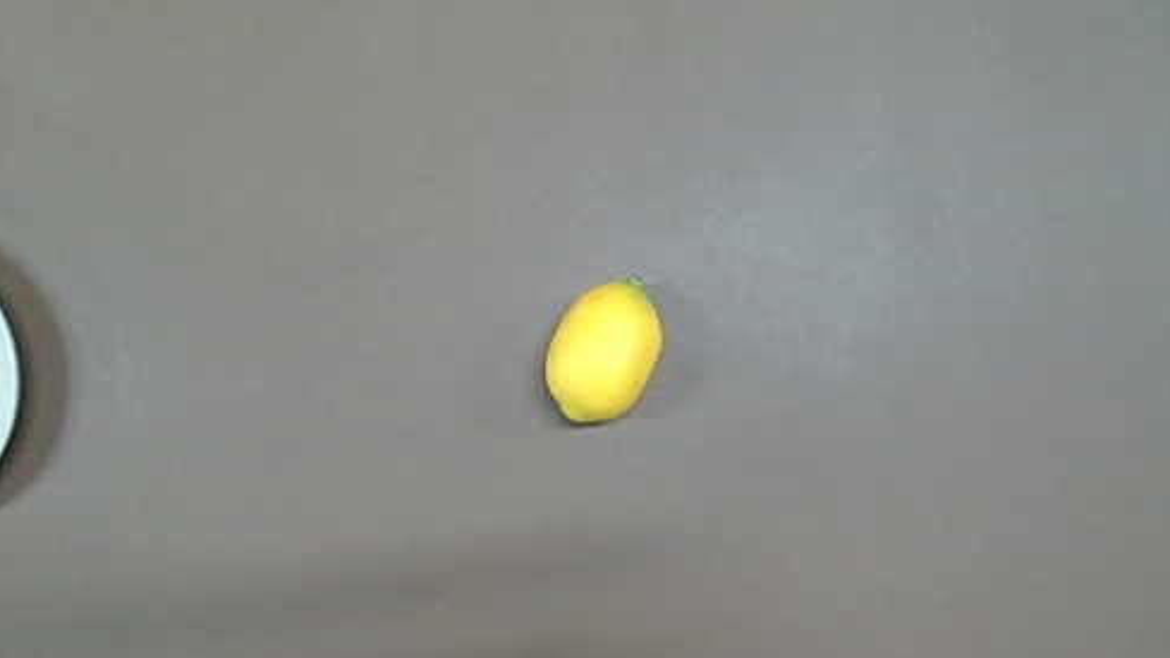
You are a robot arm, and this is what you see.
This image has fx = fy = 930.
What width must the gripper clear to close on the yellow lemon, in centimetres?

7.5 cm

